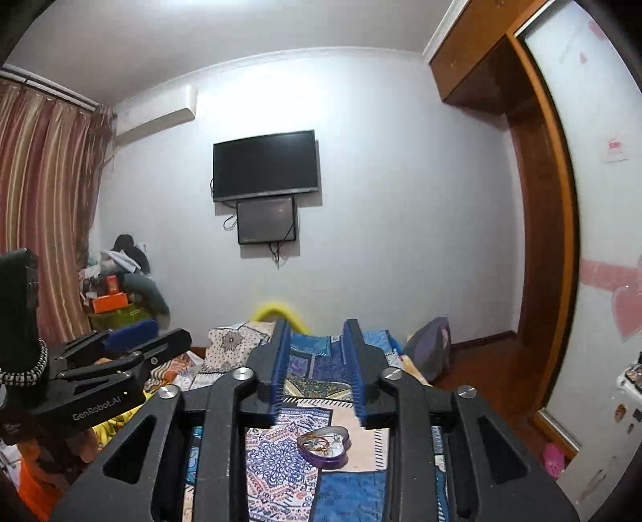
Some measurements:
Estimate the real-world distance between the TV seen at x=266, y=165 and the jewelry seen at x=321, y=442. Roughly is fine.
1.6 m
Estimate the real-world distance between the spot at pixel x=102, y=284 and the spot at pixel x=269, y=96. Roughly is fine.
1.9 m
The TV seen at x=266, y=165 closer than 3 m to the lens?
yes
Is the distance from the camera to the jewelry seen at x=321, y=442 greater than the distance to the spot at pixel x=286, y=247?
no
Which one is more distant from the lens: the spot at pixel x=139, y=335 or the spot at pixel x=380, y=168?
the spot at pixel x=380, y=168
Measure how far the spot at pixel x=286, y=247 and the spot at pixel x=139, y=335 are from each other. Roughly is fine.
1.5 m
